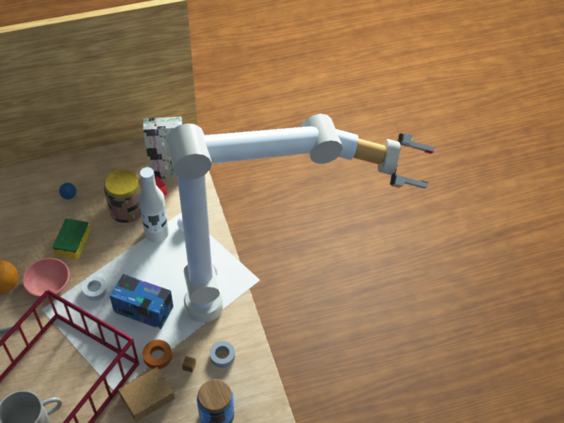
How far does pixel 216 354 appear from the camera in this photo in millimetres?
1803

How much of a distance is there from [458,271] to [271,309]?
69.6 centimetres

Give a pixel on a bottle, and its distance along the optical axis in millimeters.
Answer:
(152,208), 1877 millimeters

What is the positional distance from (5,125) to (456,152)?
6.123ft

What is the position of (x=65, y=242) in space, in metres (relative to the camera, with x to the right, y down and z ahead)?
(-0.522, 0.074, 1.935)

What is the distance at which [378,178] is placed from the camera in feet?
10.363

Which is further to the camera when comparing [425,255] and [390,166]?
[425,255]

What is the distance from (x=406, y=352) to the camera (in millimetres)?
2697

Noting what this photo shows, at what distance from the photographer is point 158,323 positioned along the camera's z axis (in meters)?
1.815

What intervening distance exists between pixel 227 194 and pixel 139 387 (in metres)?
1.451

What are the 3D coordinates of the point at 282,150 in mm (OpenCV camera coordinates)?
(1, -117, 1547)

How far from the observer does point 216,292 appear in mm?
1771

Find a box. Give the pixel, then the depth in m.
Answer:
(159,145), 2.010 m

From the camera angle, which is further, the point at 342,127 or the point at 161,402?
the point at 342,127

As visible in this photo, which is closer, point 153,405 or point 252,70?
point 153,405

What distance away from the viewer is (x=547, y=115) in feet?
11.143

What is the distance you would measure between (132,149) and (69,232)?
1.073 feet

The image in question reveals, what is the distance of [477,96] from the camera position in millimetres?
3456

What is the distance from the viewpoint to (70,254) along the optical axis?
1.935 m
